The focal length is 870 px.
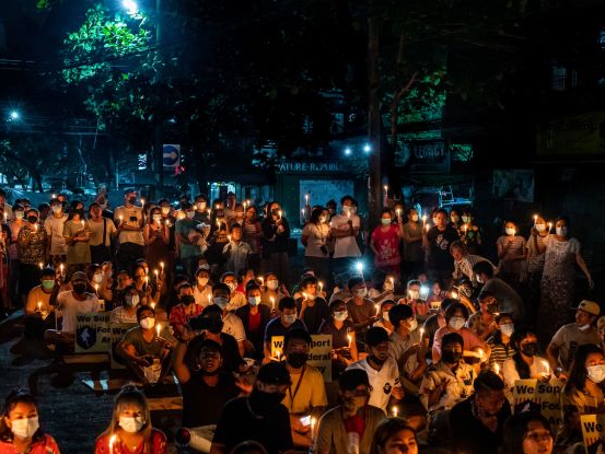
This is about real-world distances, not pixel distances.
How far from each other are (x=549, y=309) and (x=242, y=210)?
8967 millimetres

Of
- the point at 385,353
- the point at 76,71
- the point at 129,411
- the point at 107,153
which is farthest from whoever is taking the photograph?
the point at 107,153

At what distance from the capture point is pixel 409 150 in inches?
1139

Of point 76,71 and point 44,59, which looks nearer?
point 76,71

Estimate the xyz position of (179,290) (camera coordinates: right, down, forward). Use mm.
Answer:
(-1780, 922, 12587)

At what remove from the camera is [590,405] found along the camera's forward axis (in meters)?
8.80

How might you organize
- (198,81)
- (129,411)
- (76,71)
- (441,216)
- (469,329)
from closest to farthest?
1. (129,411)
2. (469,329)
3. (441,216)
4. (198,81)
5. (76,71)

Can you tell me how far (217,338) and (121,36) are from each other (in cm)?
1825

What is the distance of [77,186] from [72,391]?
48.3 meters

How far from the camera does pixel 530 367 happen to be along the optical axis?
32.1 feet

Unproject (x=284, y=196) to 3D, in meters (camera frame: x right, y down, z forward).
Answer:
(-0.76, -1.32, 37.87)

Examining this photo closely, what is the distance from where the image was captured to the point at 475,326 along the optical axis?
1125 centimetres

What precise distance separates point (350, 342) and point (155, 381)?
2659mm

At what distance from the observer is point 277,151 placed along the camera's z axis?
1107 inches

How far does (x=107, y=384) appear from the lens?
37.7ft

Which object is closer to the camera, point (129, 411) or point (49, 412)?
point (129, 411)

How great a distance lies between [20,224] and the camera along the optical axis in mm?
16743

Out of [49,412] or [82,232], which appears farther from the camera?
[82,232]

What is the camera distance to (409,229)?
17.5 m

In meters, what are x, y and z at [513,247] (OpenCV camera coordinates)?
(3.74, 0.37, 15.67)

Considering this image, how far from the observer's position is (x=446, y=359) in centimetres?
925

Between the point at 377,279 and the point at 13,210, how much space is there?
30.1ft

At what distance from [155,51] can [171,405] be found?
14.2 metres
